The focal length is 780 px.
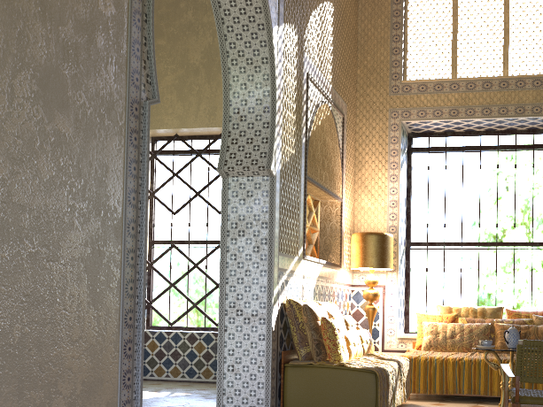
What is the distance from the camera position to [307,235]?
12.5m

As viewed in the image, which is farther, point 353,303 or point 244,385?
point 353,303

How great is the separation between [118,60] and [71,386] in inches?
96.9

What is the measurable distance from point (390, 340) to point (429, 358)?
1.57m

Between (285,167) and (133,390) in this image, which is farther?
(285,167)

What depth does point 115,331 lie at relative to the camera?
5.99m

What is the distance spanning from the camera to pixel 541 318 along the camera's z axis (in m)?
12.9

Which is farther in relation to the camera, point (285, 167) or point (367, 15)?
point (367, 15)

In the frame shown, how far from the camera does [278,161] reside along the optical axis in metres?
10.1

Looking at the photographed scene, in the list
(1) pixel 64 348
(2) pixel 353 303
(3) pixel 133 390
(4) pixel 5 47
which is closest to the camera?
(4) pixel 5 47

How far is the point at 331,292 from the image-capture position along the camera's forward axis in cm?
1281

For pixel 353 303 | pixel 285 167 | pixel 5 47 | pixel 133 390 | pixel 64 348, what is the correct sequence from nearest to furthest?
pixel 5 47 < pixel 64 348 < pixel 133 390 < pixel 285 167 < pixel 353 303

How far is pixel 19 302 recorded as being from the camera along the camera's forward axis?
16.0 ft

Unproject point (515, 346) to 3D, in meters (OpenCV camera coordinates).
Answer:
(3.32, 1.94, 10.36)

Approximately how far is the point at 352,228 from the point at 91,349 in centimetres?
922

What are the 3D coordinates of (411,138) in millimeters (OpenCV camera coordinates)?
(2746, -1275, 15425)

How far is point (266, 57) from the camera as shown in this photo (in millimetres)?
9934

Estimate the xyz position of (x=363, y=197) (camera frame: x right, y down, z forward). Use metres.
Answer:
(1.71, -0.11, 14.58)

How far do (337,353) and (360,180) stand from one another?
542 centimetres

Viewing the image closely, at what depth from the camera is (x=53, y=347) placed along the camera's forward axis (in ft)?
17.1

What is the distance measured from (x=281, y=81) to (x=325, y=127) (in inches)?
93.2

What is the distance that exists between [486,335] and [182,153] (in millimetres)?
7271

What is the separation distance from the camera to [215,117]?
1569 cm
